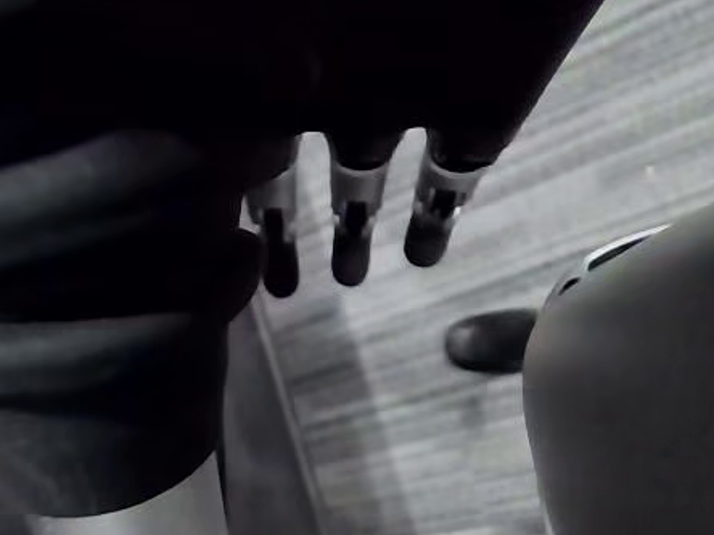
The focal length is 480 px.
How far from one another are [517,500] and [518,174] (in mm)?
378

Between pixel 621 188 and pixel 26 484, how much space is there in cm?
59.6

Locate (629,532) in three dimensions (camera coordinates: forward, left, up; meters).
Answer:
(0.144, -0.082, -0.080)

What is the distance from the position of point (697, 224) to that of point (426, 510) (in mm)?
521

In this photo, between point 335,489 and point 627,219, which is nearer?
point 627,219

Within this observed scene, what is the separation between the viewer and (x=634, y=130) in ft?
1.78

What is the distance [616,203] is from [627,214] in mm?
17

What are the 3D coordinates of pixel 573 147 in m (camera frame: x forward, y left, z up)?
(0.557, -0.239, 0.133)

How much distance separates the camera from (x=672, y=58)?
536 mm

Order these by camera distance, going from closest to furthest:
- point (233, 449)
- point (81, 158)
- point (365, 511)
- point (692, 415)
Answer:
point (81, 158), point (692, 415), point (233, 449), point (365, 511)

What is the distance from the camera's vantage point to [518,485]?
55.4cm

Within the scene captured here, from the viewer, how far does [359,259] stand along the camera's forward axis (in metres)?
0.21

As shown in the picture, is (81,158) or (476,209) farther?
(476,209)

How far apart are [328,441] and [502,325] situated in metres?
0.26

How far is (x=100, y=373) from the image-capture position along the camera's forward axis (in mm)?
54

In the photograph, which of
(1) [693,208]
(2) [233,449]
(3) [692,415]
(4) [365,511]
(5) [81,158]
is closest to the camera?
(5) [81,158]

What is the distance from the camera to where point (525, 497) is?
0.55m

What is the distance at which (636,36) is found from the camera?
1.786ft

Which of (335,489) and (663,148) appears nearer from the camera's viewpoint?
(663,148)

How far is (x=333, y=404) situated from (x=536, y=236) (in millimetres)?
318

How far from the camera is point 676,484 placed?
0.432 feet

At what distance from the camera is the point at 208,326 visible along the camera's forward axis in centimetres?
6.4

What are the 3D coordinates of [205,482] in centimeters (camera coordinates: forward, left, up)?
(7.9, 2.6, -3.7)
